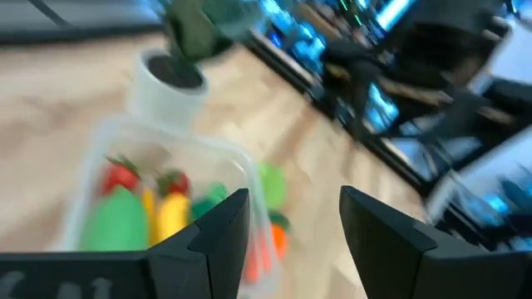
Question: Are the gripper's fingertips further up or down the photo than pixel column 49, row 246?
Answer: Up

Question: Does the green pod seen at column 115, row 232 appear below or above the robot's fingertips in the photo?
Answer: Below

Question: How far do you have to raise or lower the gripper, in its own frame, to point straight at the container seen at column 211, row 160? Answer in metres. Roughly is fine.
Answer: 0.06 down

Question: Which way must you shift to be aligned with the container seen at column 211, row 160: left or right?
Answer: left

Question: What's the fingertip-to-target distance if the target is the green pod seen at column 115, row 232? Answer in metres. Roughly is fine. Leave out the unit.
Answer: 0.17

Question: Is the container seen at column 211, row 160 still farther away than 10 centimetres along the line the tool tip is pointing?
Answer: Yep

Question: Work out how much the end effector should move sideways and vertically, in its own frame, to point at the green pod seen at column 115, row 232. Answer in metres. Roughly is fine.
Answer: 0.13 left, then 0.07 down

